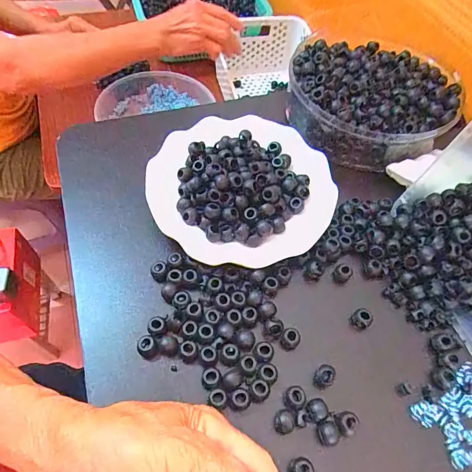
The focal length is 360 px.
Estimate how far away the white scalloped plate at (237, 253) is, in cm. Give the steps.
Edges: (145, 191), (339, 191)
Physical size ≈ 19.3 cm
Size in pixels = 339 − 145 = 194 px
Distance = focal length × physical size ÷ size in pixels = 360 × 19.3 ÷ 194 = 35.8 cm
